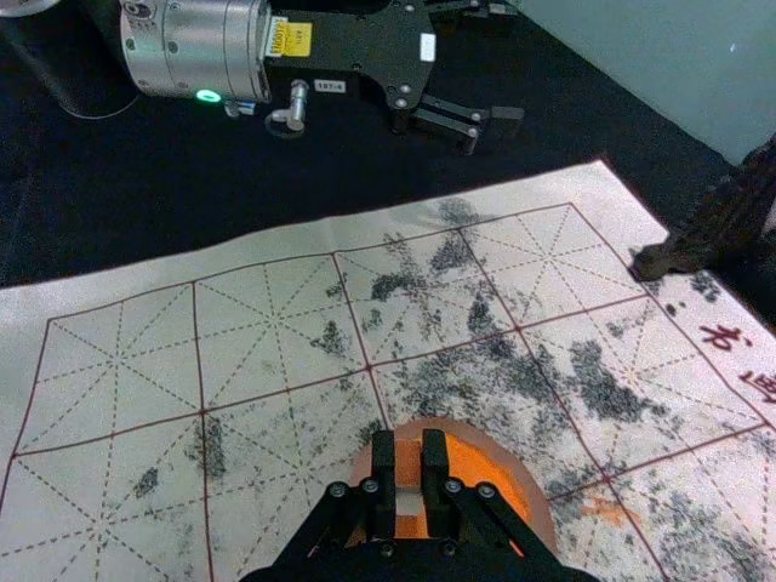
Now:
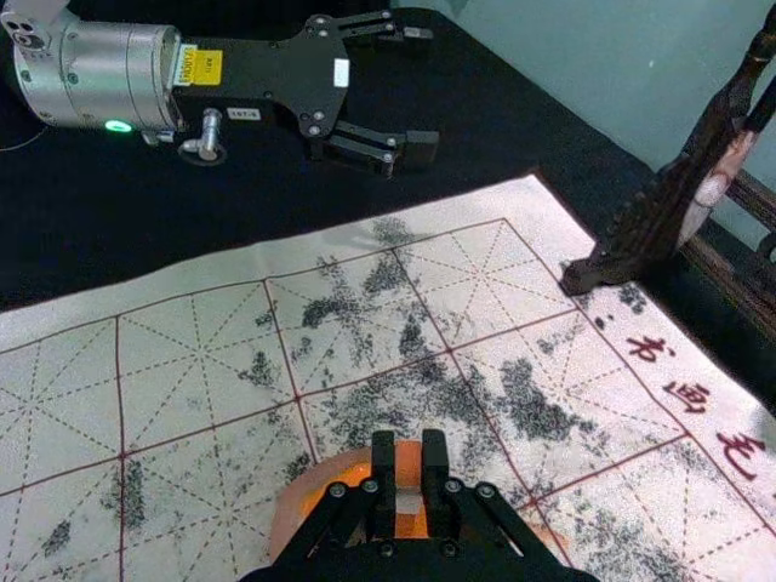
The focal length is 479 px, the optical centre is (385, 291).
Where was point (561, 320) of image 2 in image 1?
[631, 305]
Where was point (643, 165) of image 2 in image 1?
[715, 153]
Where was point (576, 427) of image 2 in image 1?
[648, 410]
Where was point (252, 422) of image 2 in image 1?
[325, 387]
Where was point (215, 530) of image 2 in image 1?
[292, 486]
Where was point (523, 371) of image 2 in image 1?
[592, 353]
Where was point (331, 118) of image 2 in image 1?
[417, 91]
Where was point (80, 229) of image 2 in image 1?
[156, 199]
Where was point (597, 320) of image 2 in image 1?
[668, 307]
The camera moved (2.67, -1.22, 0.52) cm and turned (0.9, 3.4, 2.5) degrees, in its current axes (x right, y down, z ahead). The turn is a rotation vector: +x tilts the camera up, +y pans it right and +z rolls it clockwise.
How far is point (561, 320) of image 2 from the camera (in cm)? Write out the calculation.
Match in image 1: (631, 305)
Lens distortion: small
Without the rotation = (631, 305) rotated by (-0.9, -3.4, -2.5) degrees = (597, 302)
Parallax in x = 597 - 561 = 36 px
Pixels from centre = 597 - 385 = 212 px
Depth = (focal length * move right - pixels from centre * move ahead) / parallax = (479 * 2.67 - 212 * 0.52) / 36 = (1278.93 - 110.24) / 36 = 1168.69 / 36 = 32.5 cm
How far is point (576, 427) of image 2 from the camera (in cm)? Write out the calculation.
Match in image 1: (648, 410)
Lens distortion: small
Without the rotation = (648, 410) rotated by (-0.9, -3.4, -2.5) degrees = (618, 404)
Parallax in x = 618 - 576 = 42 px
Pixels from centre = 618 - 385 = 233 px
Depth = (focal length * move right - pixels from centre * move ahead) / parallax = (479 * 2.67 - 233 * 0.52) / 42 = (1278.93 - 121.16) / 42 = 1157.77 / 42 = 27.6 cm
